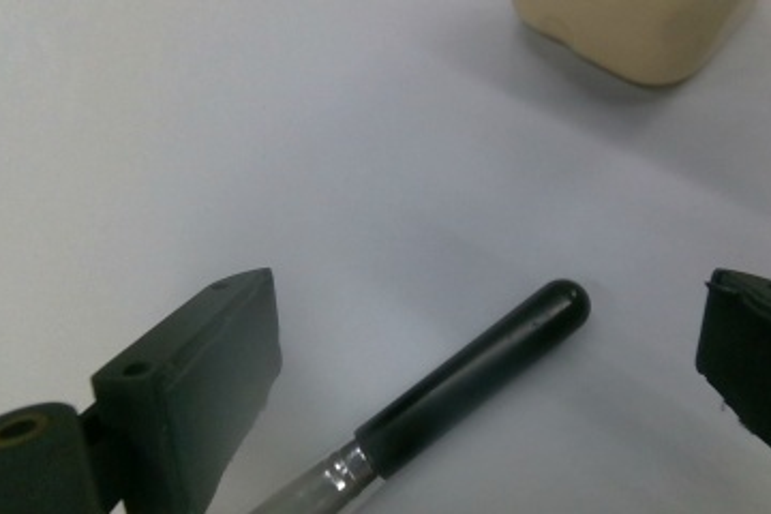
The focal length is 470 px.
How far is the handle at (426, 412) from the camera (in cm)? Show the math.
True size ≈ 1.4 cm
Endpoints: (409, 390), (441, 431)
Apparent size = √((441 − 409)² + (431 − 390)²) = 52 px
Distance = focal length × true size ÷ apparent size = 470 × 1.4 ÷ 52 = 12.7 cm
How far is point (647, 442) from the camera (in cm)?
13.4
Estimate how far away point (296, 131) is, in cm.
18.9
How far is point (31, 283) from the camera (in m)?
0.179
